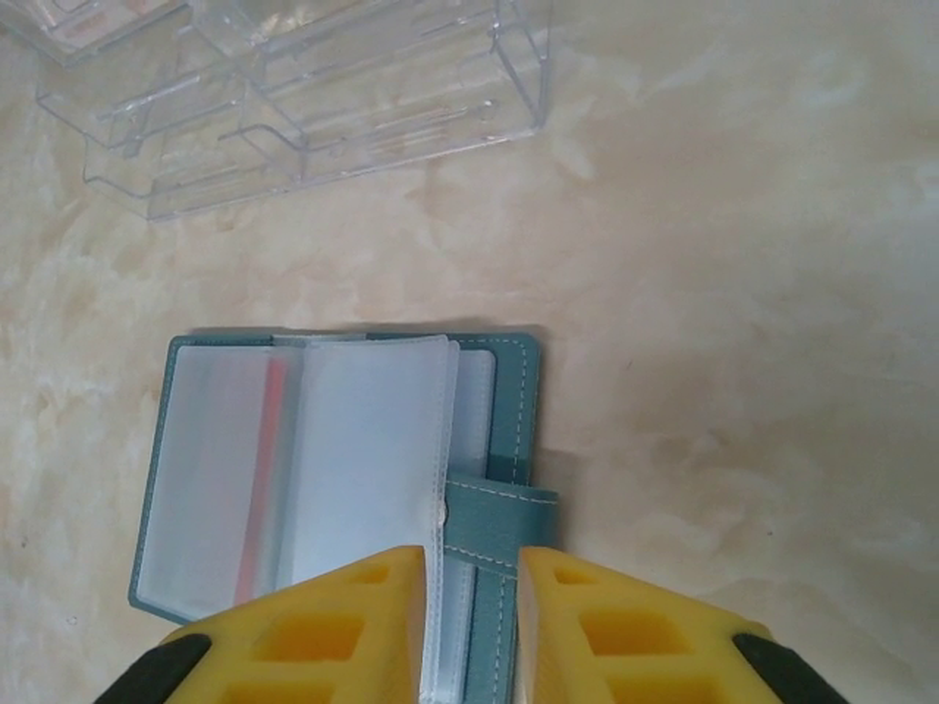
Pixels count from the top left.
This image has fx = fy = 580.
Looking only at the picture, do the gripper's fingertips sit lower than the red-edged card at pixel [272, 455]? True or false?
True.
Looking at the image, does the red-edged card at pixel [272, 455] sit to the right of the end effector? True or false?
False
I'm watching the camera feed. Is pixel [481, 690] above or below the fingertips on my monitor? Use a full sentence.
In the frame, pixel [481, 690] is below the fingertips.
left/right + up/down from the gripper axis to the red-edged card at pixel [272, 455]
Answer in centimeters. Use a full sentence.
To line the gripper up with the red-edged card at pixel [272, 455] in its own frame, it should move 6.4cm left and 3.7cm down.
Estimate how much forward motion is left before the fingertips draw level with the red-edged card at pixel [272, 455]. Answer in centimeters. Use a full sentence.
The red-edged card at pixel [272, 455] lies ahead of the gripper tips, along the gripper axis, by 8.5cm.
